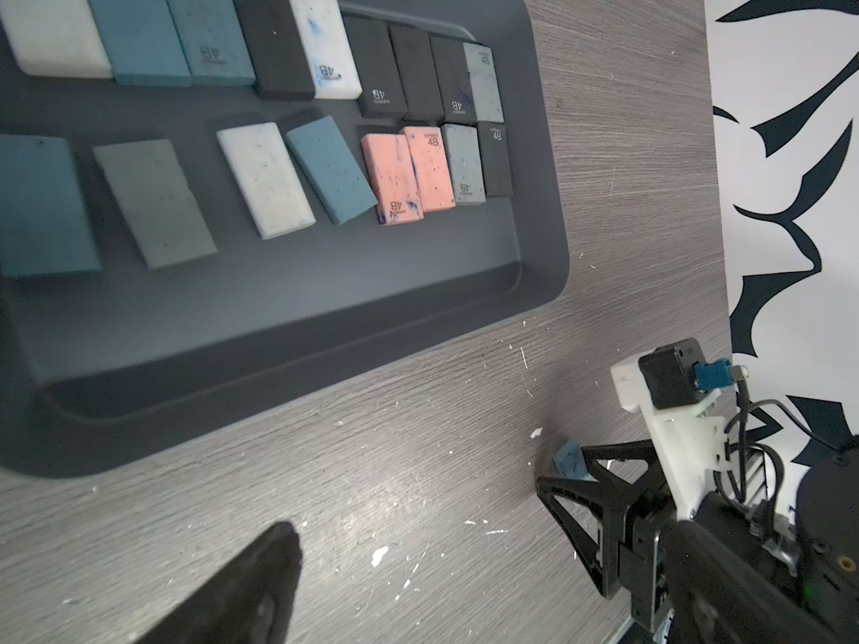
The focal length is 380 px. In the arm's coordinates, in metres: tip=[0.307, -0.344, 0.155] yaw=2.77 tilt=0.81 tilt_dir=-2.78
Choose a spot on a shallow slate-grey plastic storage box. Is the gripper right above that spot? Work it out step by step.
Shallow slate-grey plastic storage box: at (286, 372)
Spot straight below the gripper: (316, 440)
Gap right in the picture ≈ -0.018 m
Gap up in the picture ≈ 0.034 m
Picture right, in the arm's axes = (cos(yaw), sin(yaw)) = (cos(2.77), sin(2.77)) = (-0.932, 0.363)
Picture up, in the arm's axes = (-sin(yaw), cos(yaw)) = (-0.363, -0.932)
Move = gap right × picture right + gap up × picture up = -0.018 × (-0.932, 0.363) + 0.034 × (-0.363, -0.932) = (0.004, -0.038) m
Target = tip + move = (0.307, -0.344) + (0.004, -0.038) = (0.311, -0.382) m
Length of the move = √(0.004² + (-0.038)²) = 0.038 m
Lined up (within 0.02 m)? 0.038 ≥ 0.02, so no
